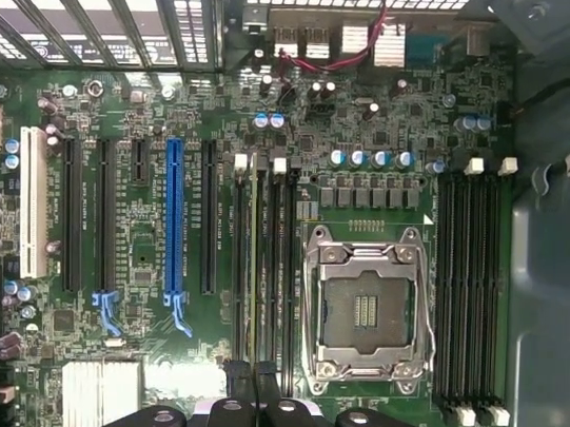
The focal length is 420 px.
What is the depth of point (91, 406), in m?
0.24
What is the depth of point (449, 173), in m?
0.25
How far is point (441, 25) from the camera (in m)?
0.23
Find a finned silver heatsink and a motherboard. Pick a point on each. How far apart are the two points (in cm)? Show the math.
Finned silver heatsink: at (100, 390), depth ≈ 24.3 cm
Motherboard: at (187, 225), depth ≈ 25.1 cm
Gap in the image plane ≈ 11.0 cm
Depth gap = 25.1 − 24.3 = 0.8 cm
Distance = √(gap in the image plane² + depth gap²) = √(11.0² + 0.8²) = 11.0 cm
